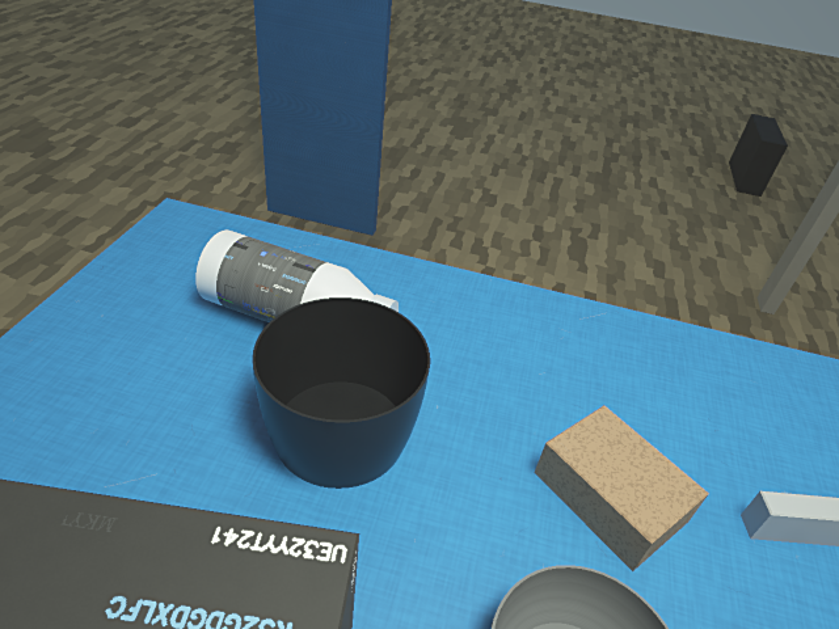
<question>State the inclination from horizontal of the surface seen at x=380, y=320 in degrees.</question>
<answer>88</answer>
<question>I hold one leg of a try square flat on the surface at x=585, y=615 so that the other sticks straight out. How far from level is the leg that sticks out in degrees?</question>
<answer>33</answer>
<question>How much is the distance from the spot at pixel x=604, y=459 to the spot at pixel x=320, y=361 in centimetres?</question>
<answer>16.5</answer>
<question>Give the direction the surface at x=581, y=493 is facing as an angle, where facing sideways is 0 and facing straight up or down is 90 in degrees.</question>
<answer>0</answer>
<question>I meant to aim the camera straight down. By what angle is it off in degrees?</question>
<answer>49</answer>
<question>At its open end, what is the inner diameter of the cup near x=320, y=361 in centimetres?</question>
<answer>8.4</answer>
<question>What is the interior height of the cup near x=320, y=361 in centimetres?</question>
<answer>5.9</answer>
